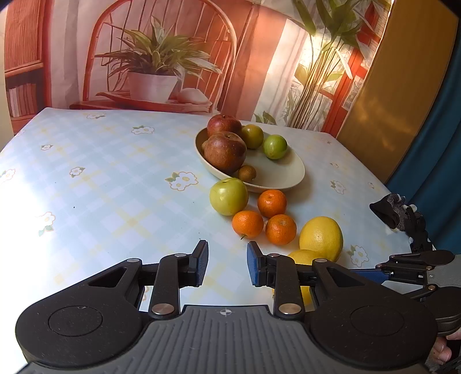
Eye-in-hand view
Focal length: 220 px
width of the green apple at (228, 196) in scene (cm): 5
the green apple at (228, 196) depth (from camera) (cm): 25
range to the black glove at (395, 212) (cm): 35
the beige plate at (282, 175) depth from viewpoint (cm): 37
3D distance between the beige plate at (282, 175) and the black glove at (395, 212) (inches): 11
